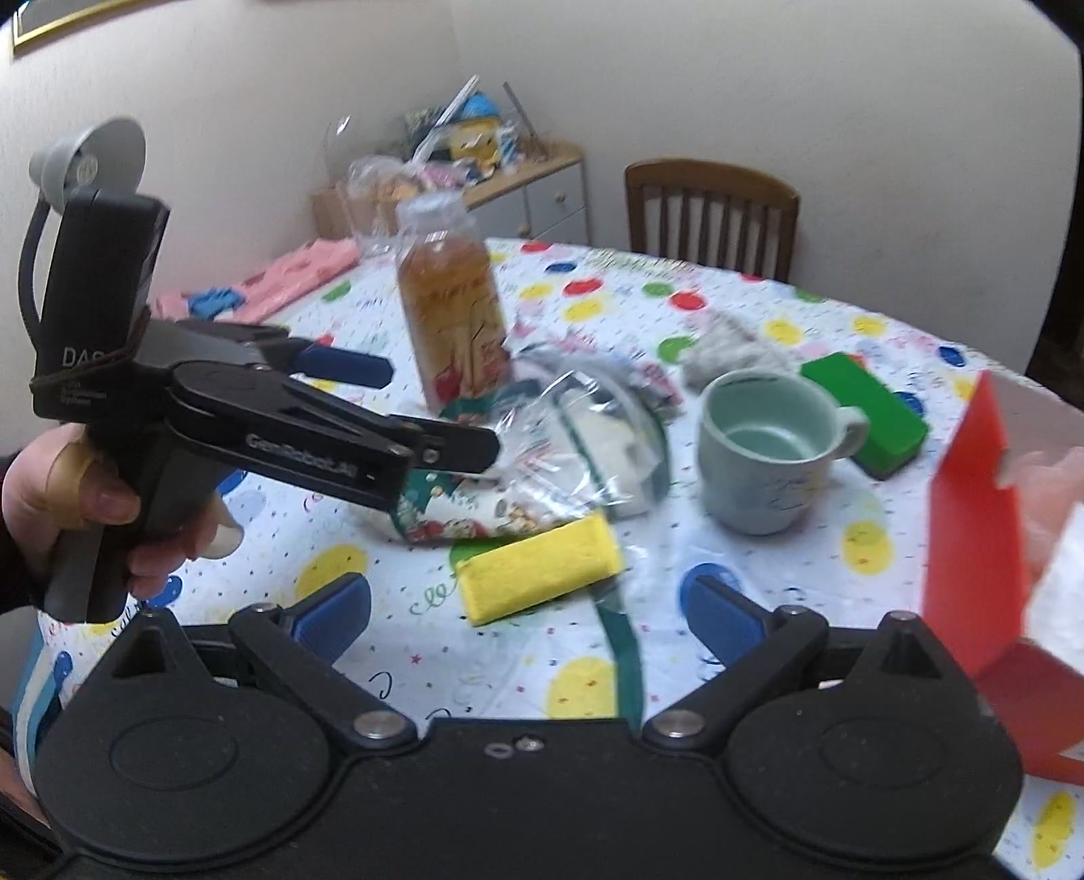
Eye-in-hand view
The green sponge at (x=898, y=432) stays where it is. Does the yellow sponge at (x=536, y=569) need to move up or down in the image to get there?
up
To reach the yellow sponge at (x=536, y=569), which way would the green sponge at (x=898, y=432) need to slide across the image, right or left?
left
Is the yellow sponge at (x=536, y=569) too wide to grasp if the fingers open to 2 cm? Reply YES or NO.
YES
